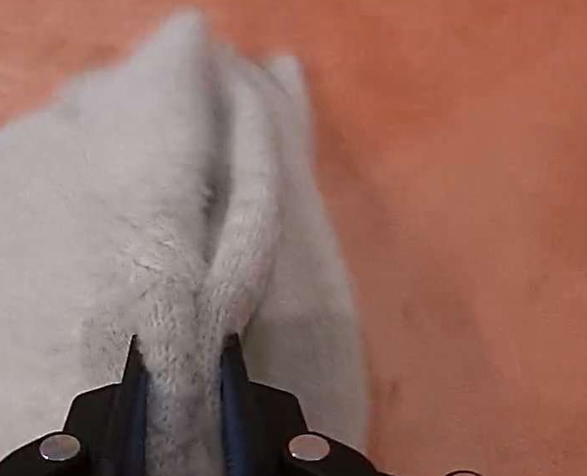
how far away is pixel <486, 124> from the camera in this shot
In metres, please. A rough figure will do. 0.23 metres
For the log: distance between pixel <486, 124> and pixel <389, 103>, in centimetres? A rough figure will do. 5 centimetres
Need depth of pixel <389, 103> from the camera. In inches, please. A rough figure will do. 10 inches
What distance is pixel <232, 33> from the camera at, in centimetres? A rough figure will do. 33 centimetres
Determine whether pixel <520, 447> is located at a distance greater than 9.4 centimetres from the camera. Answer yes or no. yes
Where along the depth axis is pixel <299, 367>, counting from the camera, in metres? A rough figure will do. 0.17 metres
